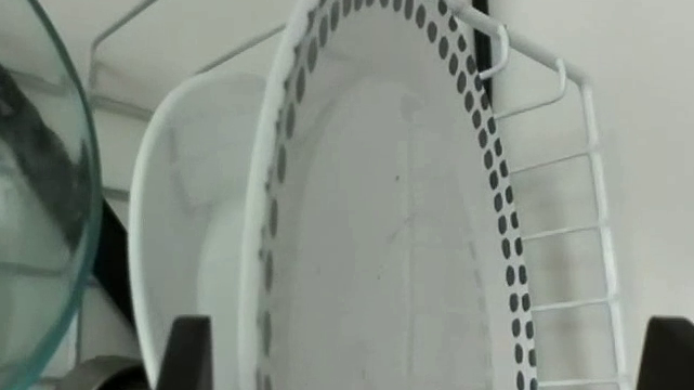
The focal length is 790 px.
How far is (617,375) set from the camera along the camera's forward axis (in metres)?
0.385

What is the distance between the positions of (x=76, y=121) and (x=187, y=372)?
0.161m

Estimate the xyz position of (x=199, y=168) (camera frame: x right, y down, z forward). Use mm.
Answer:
(-46, -8, 244)

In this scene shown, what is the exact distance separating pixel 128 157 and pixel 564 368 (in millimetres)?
247

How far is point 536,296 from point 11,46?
29.0cm

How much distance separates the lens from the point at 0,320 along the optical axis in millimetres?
231

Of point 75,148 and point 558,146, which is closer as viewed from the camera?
point 75,148

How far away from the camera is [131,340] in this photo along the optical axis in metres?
0.264

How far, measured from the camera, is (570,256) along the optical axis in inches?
16.59

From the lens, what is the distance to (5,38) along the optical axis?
0.831 ft

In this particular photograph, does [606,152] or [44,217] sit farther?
[606,152]

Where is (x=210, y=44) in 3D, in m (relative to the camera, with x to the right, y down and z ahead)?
(-0.055, -0.060, 0.323)

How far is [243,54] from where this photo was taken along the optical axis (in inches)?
13.17

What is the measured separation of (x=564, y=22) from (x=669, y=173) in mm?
111

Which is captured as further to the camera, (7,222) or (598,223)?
(598,223)

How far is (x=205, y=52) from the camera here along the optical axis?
0.319 metres

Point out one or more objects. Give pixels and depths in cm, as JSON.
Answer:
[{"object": "white dish", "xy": [187, 145], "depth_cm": 23.8}]

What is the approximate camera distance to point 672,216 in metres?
0.404
